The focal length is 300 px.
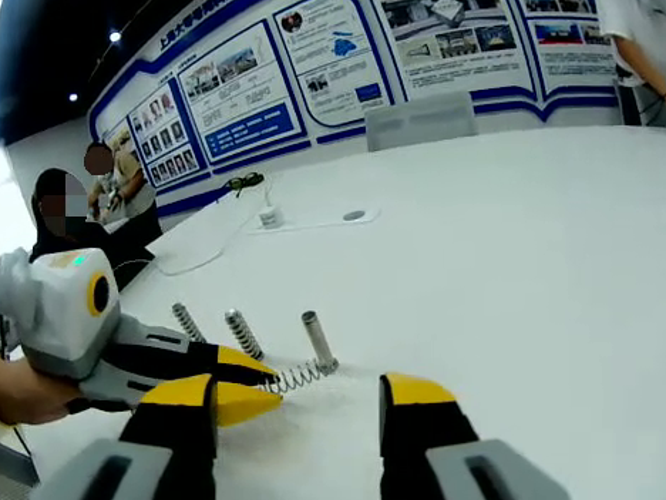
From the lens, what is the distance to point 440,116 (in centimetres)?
92.8

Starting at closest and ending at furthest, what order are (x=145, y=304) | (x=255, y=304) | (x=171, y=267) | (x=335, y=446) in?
(x=335, y=446)
(x=255, y=304)
(x=145, y=304)
(x=171, y=267)

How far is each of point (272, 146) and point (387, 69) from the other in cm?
120.5

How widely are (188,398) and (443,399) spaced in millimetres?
79

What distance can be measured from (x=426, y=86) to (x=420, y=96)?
87mm

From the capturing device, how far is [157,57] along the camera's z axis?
2302 mm

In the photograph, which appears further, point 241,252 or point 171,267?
point 171,267

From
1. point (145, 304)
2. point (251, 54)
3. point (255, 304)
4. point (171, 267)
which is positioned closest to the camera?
point (255, 304)

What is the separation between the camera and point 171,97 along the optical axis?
8.270 ft

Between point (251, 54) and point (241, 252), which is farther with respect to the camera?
point (251, 54)

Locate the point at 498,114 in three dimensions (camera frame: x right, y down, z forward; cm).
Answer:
(117.9, -90.7, 169.5)

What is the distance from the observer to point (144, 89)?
2.56 meters

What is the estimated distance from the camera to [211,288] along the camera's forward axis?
431mm

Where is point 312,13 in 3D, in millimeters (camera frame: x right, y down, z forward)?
(-100, -1750, 1714)

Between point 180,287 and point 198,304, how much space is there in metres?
0.10

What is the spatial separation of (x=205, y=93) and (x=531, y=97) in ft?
9.07

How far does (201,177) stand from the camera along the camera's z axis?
117.01 inches

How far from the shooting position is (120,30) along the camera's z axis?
2080 millimetres

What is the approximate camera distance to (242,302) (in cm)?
37.0

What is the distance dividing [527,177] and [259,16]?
2.40 metres

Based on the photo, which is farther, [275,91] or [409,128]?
[275,91]

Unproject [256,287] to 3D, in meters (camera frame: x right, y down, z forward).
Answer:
(-0.104, 0.052, 0.400)

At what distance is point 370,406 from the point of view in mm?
193
